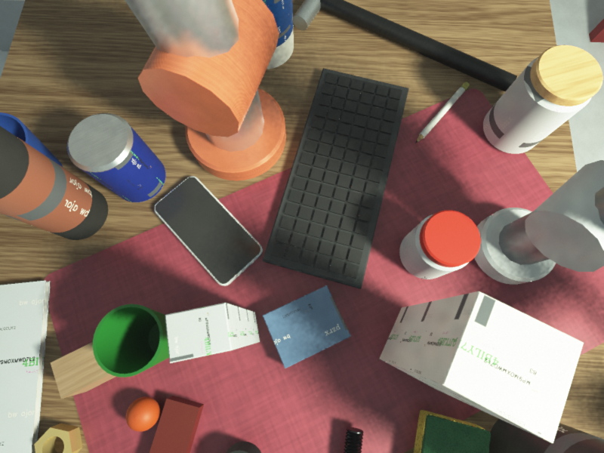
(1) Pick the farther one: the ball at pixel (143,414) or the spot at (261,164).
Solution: The spot at (261,164).
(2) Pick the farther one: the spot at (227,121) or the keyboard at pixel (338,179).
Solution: The keyboard at pixel (338,179).
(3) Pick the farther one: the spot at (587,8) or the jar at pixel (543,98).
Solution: The spot at (587,8).
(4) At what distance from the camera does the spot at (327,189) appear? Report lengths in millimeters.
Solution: 489 mm.
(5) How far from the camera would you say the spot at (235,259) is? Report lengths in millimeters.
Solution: 473 mm.
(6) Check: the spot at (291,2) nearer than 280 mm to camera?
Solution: No.
